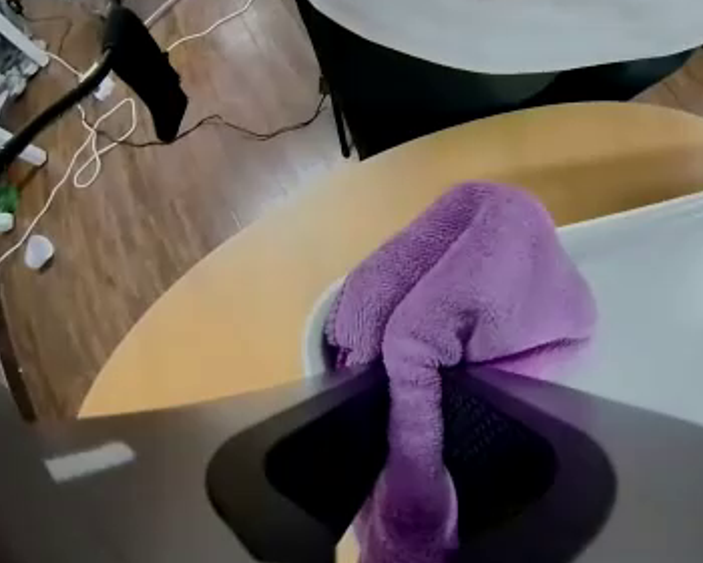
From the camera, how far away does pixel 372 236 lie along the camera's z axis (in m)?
0.140

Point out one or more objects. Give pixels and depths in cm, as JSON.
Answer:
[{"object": "purple cloth", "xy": [456, 276], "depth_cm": 9.9}]

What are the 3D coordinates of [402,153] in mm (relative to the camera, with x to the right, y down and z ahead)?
(24, -63, 138)

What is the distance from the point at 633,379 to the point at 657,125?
0.160 m

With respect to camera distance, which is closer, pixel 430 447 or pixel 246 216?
pixel 430 447

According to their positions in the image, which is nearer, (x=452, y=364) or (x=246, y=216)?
(x=452, y=364)

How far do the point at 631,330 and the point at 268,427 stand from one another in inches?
6.29

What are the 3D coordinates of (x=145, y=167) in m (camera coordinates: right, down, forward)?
(-0.806, -0.390, 1.046)

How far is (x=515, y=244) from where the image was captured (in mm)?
95

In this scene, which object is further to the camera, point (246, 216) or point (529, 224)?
point (246, 216)

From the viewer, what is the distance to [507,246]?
95 mm

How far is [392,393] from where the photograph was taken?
0.106 m

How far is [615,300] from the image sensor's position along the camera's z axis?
113mm

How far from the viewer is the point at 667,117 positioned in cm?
11.1

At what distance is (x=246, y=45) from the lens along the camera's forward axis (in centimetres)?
96.4

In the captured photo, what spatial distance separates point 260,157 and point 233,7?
0.732m

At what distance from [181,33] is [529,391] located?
160.2 centimetres

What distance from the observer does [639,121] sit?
0.377 ft
